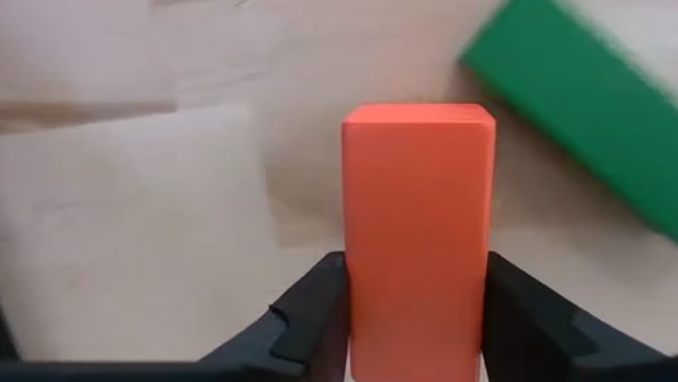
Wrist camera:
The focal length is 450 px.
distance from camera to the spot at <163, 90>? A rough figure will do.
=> The camera is 131 millimeters from the spot at <163, 90>.
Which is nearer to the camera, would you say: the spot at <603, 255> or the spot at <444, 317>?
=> Closer: the spot at <444, 317>
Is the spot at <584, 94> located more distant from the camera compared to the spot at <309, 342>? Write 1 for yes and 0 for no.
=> 1
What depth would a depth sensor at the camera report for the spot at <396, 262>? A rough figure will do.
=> The depth is 93 millimeters.
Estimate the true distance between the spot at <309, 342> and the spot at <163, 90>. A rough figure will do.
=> Looks like 95 millimeters.
